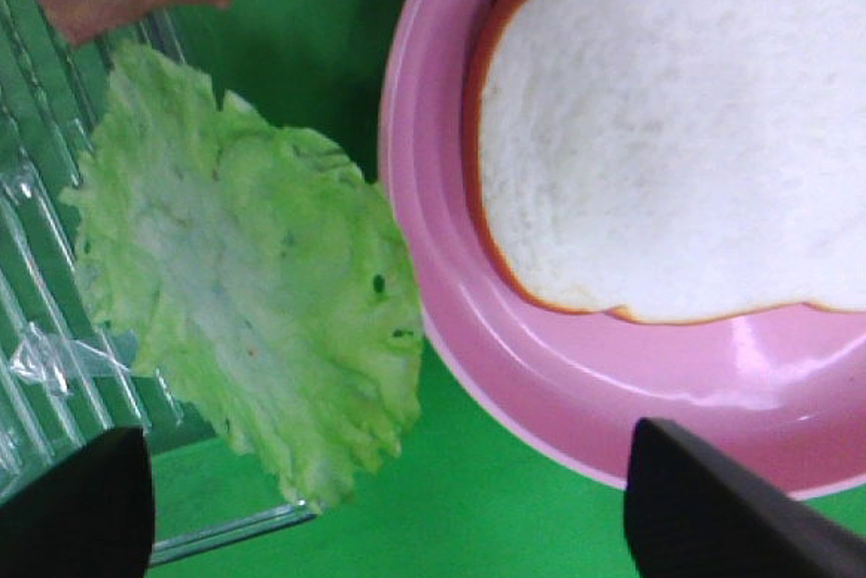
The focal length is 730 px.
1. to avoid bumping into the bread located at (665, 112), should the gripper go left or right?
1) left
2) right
1
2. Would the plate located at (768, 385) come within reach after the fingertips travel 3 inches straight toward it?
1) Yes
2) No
2
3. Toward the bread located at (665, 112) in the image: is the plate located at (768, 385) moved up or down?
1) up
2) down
1
